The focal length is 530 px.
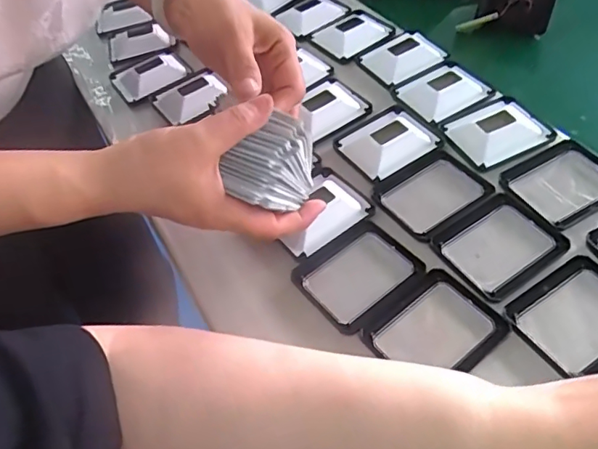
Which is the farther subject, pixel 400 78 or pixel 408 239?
pixel 400 78

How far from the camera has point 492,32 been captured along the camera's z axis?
602 millimetres

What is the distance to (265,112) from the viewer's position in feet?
1.18

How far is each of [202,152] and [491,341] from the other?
0.23 m

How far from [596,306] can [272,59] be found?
291 millimetres

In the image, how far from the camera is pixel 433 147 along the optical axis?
18.57 inches

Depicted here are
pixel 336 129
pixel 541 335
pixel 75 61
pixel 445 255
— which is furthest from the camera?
pixel 75 61

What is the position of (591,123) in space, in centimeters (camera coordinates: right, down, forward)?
(27.1, -9.3, 49.3)

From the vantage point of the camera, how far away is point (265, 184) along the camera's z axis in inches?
13.51

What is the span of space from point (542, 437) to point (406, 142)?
0.30 m

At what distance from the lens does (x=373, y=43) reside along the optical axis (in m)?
0.59

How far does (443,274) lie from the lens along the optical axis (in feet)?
1.26

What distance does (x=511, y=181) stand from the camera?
1.434ft

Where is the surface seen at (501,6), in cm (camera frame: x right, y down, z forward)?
(22.8, -24.5, 59.8)

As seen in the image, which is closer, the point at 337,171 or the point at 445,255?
the point at 445,255

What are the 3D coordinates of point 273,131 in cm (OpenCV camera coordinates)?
(-1.7, -6.2, 35.7)

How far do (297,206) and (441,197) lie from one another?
13.3cm

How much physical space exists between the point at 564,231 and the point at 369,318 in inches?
6.44

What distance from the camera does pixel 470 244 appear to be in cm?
40.3

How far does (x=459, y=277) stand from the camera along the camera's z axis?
0.39m

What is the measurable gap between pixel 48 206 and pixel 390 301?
233 millimetres

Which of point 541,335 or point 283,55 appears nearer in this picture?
point 541,335

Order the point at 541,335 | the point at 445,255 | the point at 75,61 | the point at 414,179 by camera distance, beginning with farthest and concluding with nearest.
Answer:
1. the point at 75,61
2. the point at 414,179
3. the point at 445,255
4. the point at 541,335
